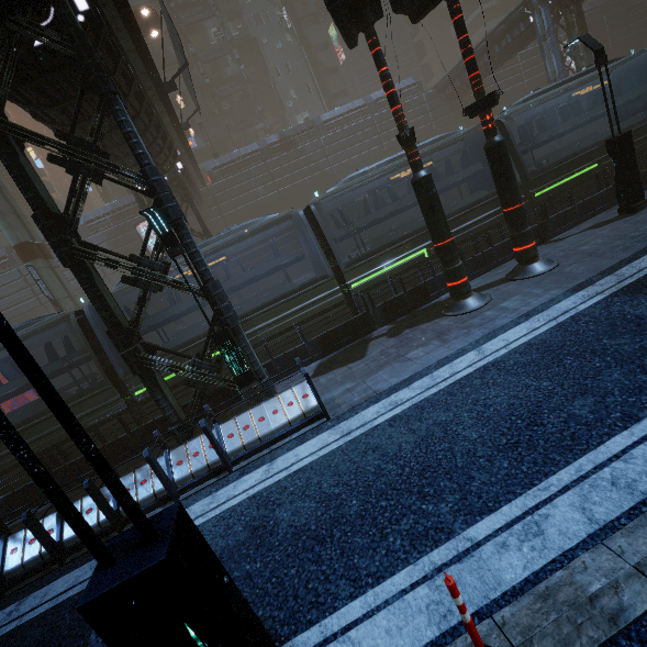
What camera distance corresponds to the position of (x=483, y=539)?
12.3 ft

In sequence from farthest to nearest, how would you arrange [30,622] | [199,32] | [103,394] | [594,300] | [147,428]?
[199,32], [103,394], [147,428], [594,300], [30,622]

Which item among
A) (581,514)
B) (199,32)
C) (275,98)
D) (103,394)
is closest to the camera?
(581,514)

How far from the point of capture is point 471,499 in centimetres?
429

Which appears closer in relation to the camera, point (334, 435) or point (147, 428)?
point (334, 435)

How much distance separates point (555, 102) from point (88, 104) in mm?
30688

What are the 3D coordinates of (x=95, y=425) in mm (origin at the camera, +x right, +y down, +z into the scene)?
(-7288, 3273, 11185)

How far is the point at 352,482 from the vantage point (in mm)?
5473

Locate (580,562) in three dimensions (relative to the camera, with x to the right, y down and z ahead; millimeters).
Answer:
(2346, 2188, 3170)

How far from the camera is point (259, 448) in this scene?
24.6 ft

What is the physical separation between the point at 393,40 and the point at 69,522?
58.9m

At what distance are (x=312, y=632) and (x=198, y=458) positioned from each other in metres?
4.72

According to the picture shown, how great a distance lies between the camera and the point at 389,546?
417cm

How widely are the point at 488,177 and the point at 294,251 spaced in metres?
23.4

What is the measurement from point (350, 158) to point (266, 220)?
26.9m

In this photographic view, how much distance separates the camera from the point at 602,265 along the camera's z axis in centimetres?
889

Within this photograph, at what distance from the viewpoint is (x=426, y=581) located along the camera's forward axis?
362 centimetres

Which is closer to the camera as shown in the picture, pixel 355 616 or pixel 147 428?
pixel 355 616

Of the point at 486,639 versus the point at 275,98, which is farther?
the point at 275,98

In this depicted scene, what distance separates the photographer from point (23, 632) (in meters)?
5.54

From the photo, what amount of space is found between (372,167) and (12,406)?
3884 centimetres

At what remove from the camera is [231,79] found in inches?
1755

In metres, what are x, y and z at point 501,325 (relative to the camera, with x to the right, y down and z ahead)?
(4.17, 0.06, 8.22)
